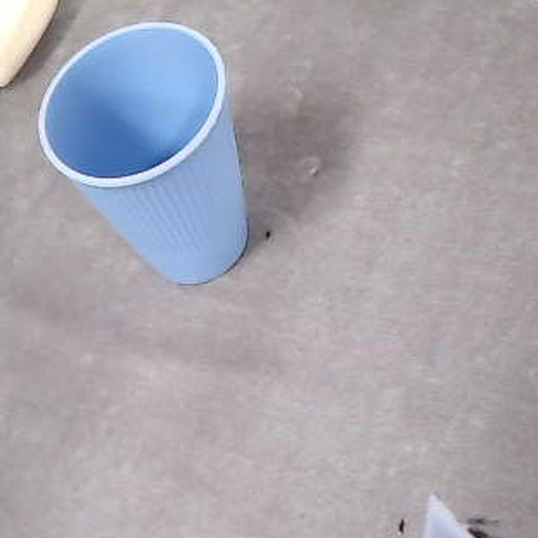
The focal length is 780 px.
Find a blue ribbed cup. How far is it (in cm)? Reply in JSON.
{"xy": [135, 123], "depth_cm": 38.4}
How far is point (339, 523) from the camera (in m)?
0.34
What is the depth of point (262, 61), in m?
0.45
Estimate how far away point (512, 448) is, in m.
0.33
